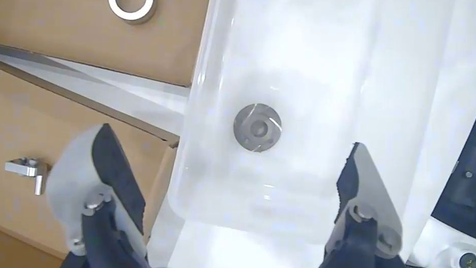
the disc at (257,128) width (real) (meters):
0.05
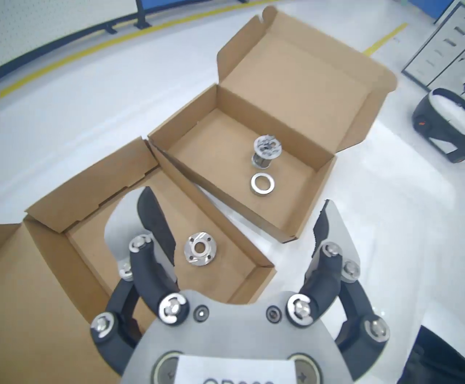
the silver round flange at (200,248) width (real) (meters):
0.06
